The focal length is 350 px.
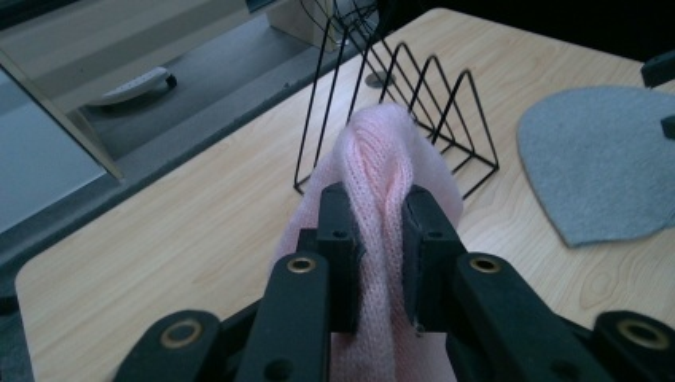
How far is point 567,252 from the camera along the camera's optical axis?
33.1cm

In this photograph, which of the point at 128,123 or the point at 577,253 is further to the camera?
the point at 128,123

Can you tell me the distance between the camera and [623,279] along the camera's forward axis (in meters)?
0.307

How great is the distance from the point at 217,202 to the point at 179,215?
4.9 cm

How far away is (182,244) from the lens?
1.321 ft

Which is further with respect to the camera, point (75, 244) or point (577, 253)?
point (75, 244)

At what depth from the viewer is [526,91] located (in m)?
0.483

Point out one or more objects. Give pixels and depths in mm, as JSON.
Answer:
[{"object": "grey beanie", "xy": [605, 159], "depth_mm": 387}, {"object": "pink knit beanie", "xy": [382, 171], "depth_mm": 98}]

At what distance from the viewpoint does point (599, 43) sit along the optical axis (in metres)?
1.165

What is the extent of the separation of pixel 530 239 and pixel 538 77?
283mm

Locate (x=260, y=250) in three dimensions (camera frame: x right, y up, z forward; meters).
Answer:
(-0.086, -0.066, 0.382)

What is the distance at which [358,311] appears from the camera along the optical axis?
8.4 centimetres

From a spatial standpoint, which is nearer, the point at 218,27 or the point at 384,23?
the point at 218,27

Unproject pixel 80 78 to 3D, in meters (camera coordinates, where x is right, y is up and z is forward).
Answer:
(-0.846, 0.369, 1.124)

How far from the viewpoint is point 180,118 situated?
5.133 ft

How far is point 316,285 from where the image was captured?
0.064 metres

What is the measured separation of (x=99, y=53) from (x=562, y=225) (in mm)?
1365

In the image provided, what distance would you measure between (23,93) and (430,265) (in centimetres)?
138.2
